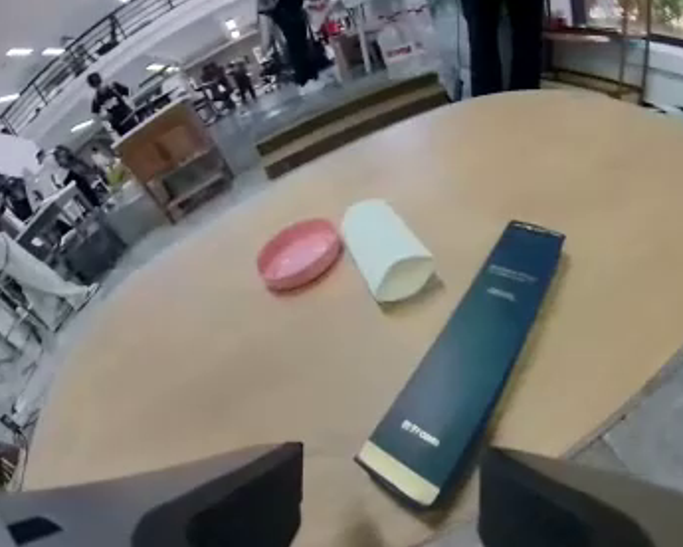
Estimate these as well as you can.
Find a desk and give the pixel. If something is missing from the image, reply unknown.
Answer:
(632, 211)
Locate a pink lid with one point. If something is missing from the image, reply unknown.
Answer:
(297, 252)
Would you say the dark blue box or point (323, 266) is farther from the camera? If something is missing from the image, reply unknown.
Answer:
Point (323, 266).
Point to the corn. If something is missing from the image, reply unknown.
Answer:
unknown
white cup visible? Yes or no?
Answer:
Yes.
